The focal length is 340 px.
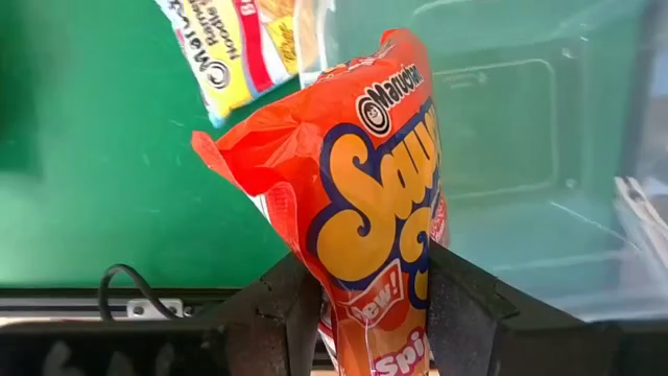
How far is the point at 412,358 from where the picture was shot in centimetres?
8.9

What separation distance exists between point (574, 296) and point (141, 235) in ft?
1.368

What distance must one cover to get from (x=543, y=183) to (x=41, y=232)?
0.467 m

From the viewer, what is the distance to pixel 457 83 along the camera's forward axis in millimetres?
293

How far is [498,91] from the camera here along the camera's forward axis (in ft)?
0.963

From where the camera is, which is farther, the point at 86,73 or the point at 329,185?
the point at 86,73

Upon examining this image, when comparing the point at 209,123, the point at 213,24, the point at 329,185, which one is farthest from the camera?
the point at 209,123

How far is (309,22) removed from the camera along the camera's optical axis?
0.258 meters

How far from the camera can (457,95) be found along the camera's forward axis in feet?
0.965

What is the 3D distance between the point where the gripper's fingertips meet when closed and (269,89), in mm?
195

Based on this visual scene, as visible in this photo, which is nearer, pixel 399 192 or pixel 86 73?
pixel 399 192

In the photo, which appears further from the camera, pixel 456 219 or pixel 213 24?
pixel 456 219

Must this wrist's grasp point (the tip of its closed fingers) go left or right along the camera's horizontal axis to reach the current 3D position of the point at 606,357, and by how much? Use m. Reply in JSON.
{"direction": "right", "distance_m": 0.020}

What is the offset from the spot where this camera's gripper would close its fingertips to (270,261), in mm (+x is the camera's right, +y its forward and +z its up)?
(-73, 210, -47)

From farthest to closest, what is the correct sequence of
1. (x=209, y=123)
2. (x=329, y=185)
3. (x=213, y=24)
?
1. (x=209, y=123)
2. (x=213, y=24)
3. (x=329, y=185)

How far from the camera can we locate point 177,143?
11.76 inches

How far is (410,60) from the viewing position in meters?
0.105

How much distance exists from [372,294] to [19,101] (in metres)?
0.368

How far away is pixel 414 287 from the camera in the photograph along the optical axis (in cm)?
8.6

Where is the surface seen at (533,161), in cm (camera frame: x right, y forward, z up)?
(17.8, 30.3, 2.7)

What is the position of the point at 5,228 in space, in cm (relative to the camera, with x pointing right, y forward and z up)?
(-30.8, 31.1, -3.4)

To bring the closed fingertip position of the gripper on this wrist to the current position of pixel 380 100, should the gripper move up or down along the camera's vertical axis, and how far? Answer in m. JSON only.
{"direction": "up", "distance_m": 0.042}

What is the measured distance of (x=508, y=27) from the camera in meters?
0.284

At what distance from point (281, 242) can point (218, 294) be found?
78 millimetres

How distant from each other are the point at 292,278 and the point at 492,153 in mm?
277

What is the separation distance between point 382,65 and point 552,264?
0.314 m

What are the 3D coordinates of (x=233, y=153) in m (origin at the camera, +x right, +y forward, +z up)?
(-0.022, 0.071, 0.008)
